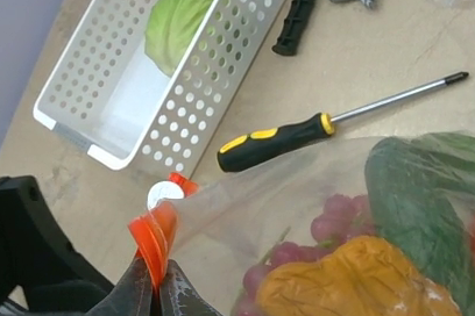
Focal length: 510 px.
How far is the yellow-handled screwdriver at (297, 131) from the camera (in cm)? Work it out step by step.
Real size ≈ 16.9 cm
Opposite edges: (218, 162), (422, 84)
Size in the image = sqrt((422 - 218)^2 + (162 - 84)^2) = 218 px
Distance from the camera = focal length * real size / size in the image = 510 * 16.9 / 218 = 39.5 cm
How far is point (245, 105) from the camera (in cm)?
48.3
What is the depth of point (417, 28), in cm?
39.1
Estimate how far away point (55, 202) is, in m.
0.637
